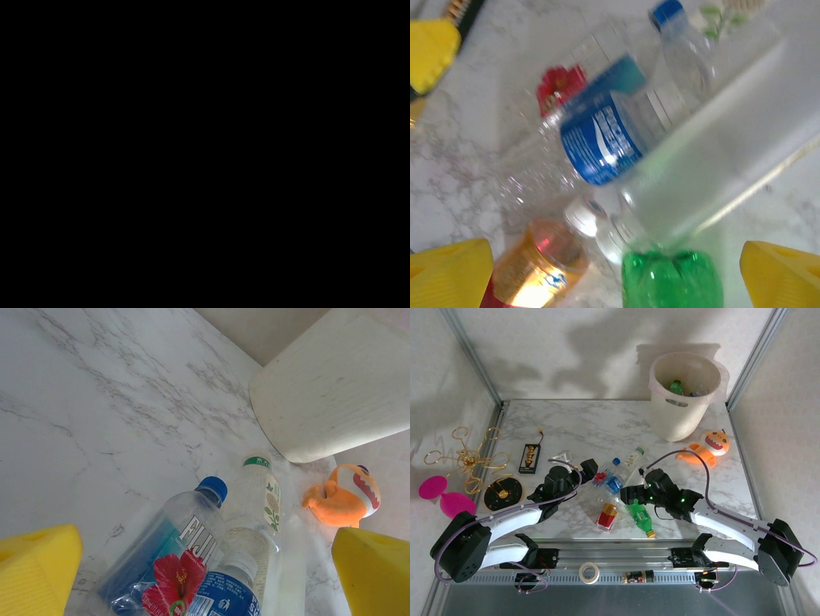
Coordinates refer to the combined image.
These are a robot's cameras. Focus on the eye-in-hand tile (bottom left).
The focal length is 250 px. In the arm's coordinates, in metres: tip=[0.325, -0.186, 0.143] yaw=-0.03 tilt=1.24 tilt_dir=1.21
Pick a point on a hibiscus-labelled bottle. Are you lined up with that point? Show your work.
Hibiscus-labelled bottle: pixel (183, 549)
Going straight down, the gripper lands at: (79, 578)
Offset right in the image: about 0.049 m
Offset up in the image: about 0.019 m
Image right, in the arm's axes = (cos(yaw), sin(yaw)) = (cos(-0.03), sin(-0.03)) = (1.000, -0.030)
Image up, in the arm's axes = (-sin(yaw), cos(yaw)) = (0.030, 1.000)
Move = offset right * image right + offset up * image up = 0.049 * (1.000, -0.030) + 0.019 * (0.030, 1.000) = (0.050, 0.018) m
Goal = tip + move = (0.325, -0.186) + (0.050, 0.018) = (0.375, -0.168) m
Distance to move = sqrt(0.050^2 + 0.018^2) = 0.053 m
Lined up (within 0.02 m)? 0.053 >= 0.02, so no
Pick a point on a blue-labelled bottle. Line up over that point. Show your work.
Blue-labelled bottle: pixel (224, 599)
Going straight down, the gripper lands at: (79, 578)
Offset right in the image: about 0.087 m
Offset up in the image: about -0.010 m
Image right, in the arm's axes = (cos(yaw), sin(yaw)) = (cos(-0.03), sin(-0.03)) = (1.000, -0.030)
Image up, in the arm's axes = (-sin(yaw), cos(yaw)) = (0.030, 1.000)
Move = offset right * image right + offset up * image up = 0.087 * (1.000, -0.030) + (-0.010) * (0.030, 1.000) = (0.087, -0.013) m
Goal = tip + move = (0.325, -0.186) + (0.087, -0.013) = (0.412, -0.199) m
Distance to move = sqrt(0.087^2 + (-0.013)^2) = 0.088 m
Lined up already (within 0.02 m)? 0.088 >= 0.02, so no
